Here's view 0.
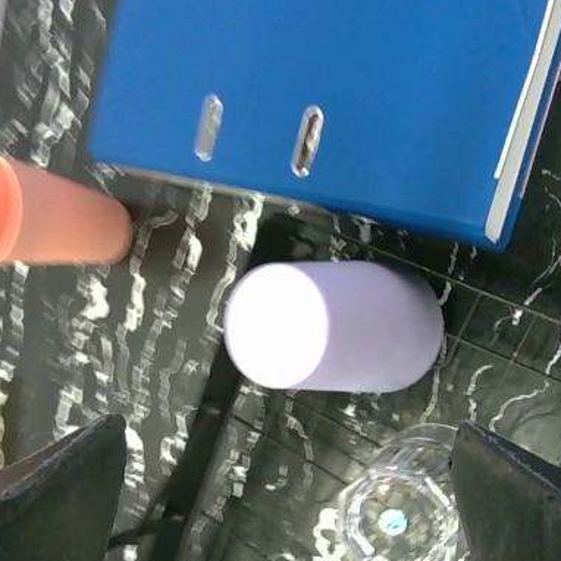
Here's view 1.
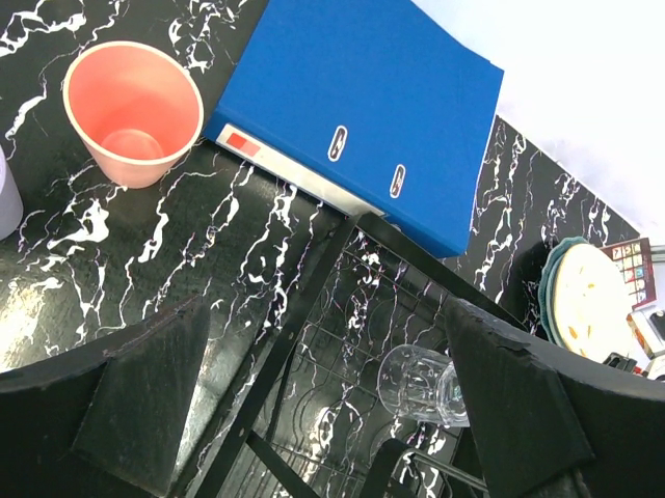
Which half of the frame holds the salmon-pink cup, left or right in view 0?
left

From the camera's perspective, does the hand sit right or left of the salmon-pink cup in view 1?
right

